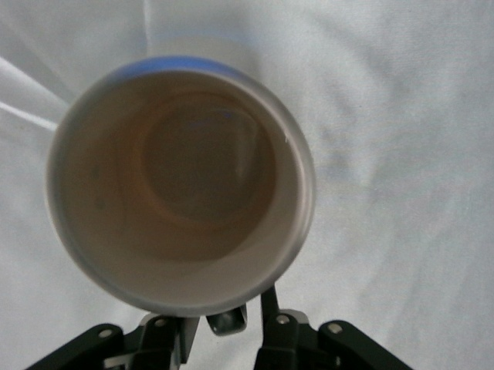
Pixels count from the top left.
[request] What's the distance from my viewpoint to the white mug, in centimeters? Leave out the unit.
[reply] 17.4
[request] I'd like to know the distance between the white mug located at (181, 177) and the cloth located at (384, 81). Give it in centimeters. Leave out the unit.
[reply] 13.1
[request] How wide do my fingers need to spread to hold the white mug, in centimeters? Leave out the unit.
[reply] 9.5
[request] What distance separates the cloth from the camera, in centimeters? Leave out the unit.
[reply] 17.3
